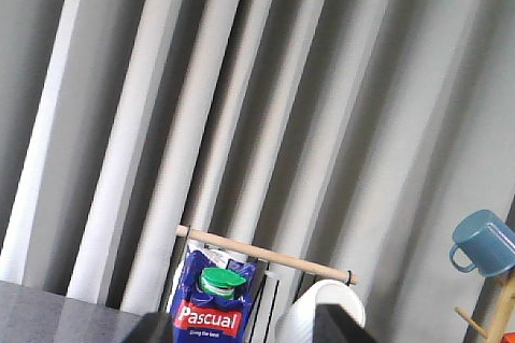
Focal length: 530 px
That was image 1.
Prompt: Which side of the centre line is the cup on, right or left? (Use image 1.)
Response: right

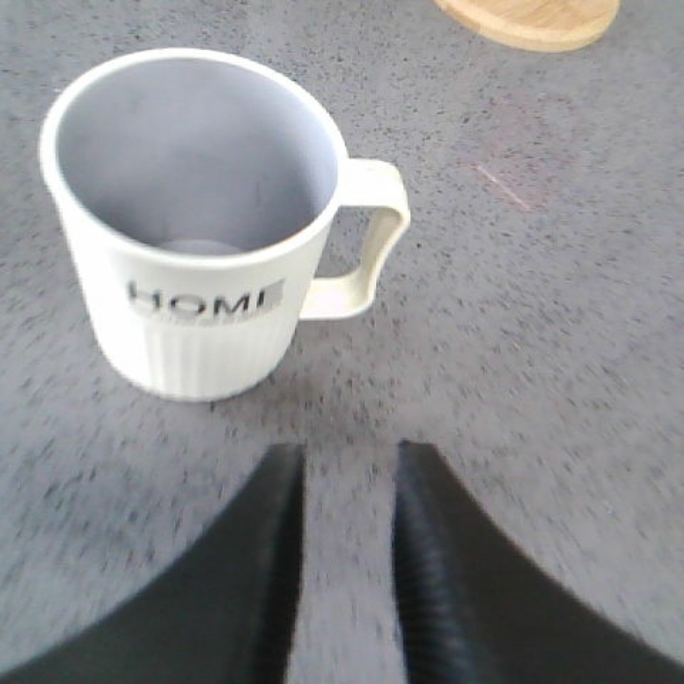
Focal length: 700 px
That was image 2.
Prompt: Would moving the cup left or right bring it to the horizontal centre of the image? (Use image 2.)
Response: right

